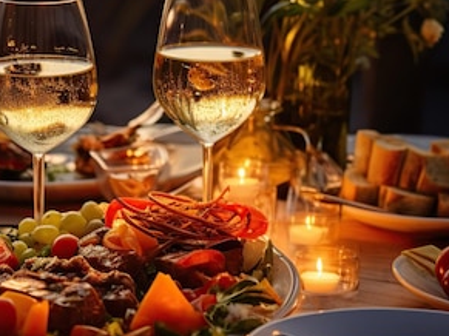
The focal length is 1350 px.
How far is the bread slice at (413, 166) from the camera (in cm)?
210.7
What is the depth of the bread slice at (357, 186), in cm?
212.9
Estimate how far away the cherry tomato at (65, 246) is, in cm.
165.1
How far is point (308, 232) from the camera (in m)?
1.95
